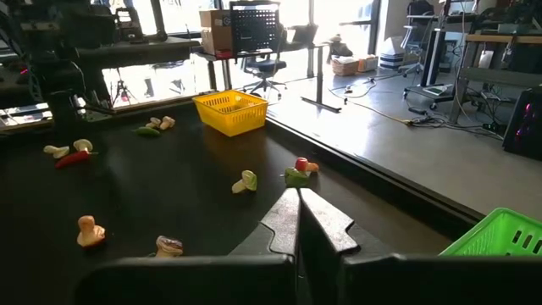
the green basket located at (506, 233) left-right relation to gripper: Right.
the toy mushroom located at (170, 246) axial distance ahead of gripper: 13 cm.
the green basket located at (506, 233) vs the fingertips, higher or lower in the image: Lower.
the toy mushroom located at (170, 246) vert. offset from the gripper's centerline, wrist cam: 13 cm down.
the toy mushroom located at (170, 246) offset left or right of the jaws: 12 cm to the left.
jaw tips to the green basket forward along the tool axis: 11 cm.
